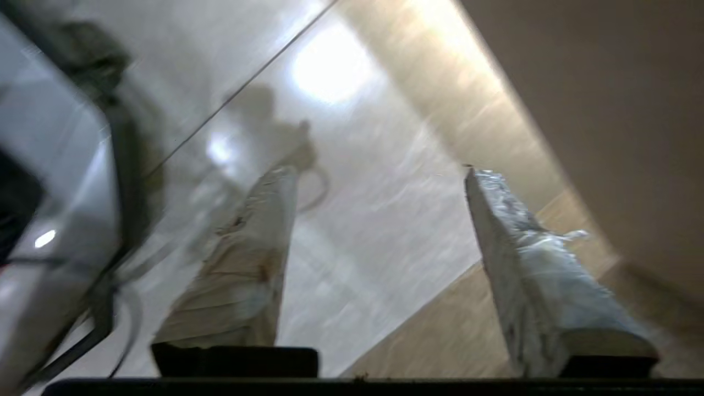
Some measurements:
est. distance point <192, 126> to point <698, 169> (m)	0.60
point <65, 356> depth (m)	0.47
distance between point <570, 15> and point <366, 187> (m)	0.41
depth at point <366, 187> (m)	0.63
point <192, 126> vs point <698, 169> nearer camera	point <698, 169>
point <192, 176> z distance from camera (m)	0.58
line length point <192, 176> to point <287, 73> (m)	0.23
